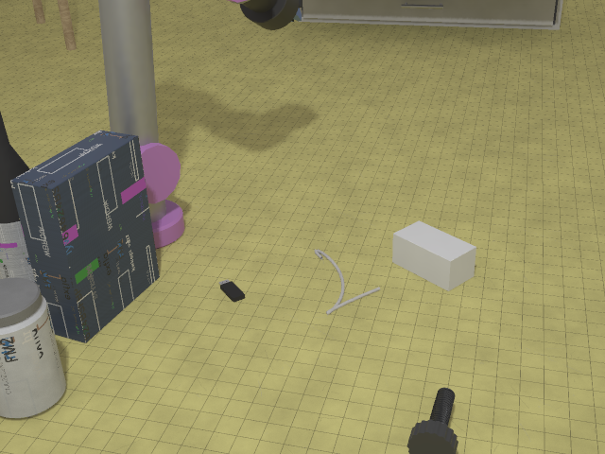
<question>From where the camera sits, does point x=387, y=116 lie nearer than the bolt @ x=435, y=428?</question>
<answer>no</answer>
<question>Check: point x=263, y=432 nearer than 420 millimeters to camera?</question>
<answer>no</answer>
<question>Point x=519, y=227 is how far from the camera? Report lengths in mm. Roughly is fine.</question>
<answer>In this image, the depth of point x=519, y=227 is roughly 1181 millimeters.</answer>
<question>Which has the lower depth value, the box @ x=434, y=255 or point x=507, y=198?</question>
<answer>In the comparison between the box @ x=434, y=255 and point x=507, y=198, the closer to the camera is the box @ x=434, y=255.</answer>
<question>how far away is point x=450, y=271 from the bolt @ x=435, y=428
Report lengths in mm. Roughly is fine.</question>
<answer>The actual distance between the bolt @ x=435, y=428 and point x=450, y=271 is close to 316 millimeters.</answer>
<question>Tell me the distance from the camera to point x=181, y=195. Report lengths in mm. Roughly is fine.</question>
<answer>Point x=181, y=195 appears at a camera distance of 1323 millimeters.</answer>
